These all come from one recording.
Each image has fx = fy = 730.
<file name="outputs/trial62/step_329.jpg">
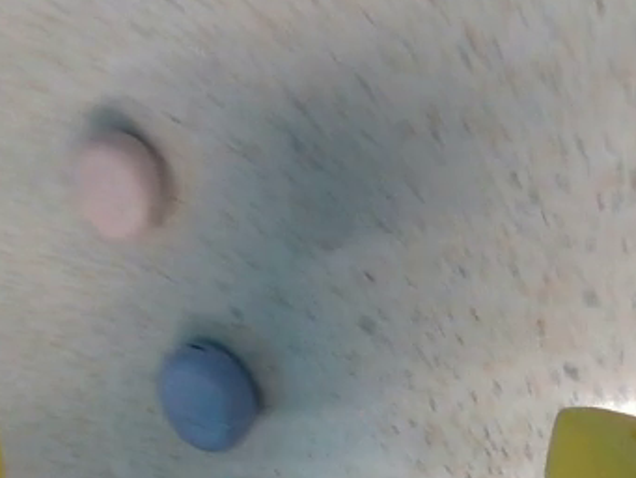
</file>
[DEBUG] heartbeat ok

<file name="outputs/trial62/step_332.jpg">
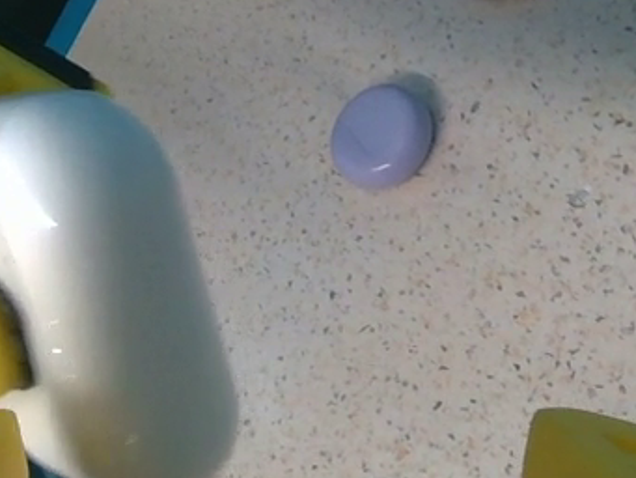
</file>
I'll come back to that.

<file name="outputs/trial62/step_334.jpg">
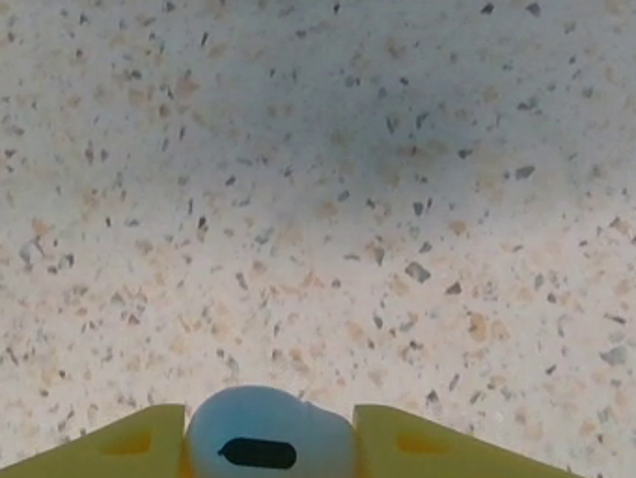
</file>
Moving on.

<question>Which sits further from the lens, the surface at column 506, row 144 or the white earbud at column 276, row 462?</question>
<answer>the surface at column 506, row 144</answer>
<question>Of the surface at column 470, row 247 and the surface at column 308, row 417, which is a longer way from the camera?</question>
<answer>the surface at column 470, row 247</answer>
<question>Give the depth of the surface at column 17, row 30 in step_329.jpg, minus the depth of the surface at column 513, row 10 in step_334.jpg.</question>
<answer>7.5 inches</answer>
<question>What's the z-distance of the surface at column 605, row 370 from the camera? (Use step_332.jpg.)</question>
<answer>~10.1 inches</answer>
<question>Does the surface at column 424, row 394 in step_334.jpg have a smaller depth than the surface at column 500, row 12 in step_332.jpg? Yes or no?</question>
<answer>yes</answer>
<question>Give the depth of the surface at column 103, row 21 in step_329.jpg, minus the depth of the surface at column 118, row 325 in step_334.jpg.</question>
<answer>5.6 inches</answer>
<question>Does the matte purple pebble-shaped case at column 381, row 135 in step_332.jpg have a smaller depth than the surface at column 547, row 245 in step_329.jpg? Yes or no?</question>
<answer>no</answer>
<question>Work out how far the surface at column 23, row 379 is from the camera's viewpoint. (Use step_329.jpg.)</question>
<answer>~17.2 inches</answer>
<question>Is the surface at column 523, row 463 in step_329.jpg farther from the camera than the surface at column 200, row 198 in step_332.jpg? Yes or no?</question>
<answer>no</answer>
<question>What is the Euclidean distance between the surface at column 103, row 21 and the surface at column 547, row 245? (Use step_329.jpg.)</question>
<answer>~7.8 inches</answer>
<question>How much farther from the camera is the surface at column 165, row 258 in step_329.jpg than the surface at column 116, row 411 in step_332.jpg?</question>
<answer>9.4 inches</answer>
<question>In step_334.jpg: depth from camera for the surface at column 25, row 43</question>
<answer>~5.9 inches</answer>
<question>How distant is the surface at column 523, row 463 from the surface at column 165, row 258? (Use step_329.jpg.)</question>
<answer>~6.6 inches</answer>
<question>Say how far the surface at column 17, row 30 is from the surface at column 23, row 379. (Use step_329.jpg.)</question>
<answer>~8.5 inches</answer>
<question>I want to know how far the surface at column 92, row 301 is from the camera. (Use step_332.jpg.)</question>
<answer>~3.3 inches</answer>
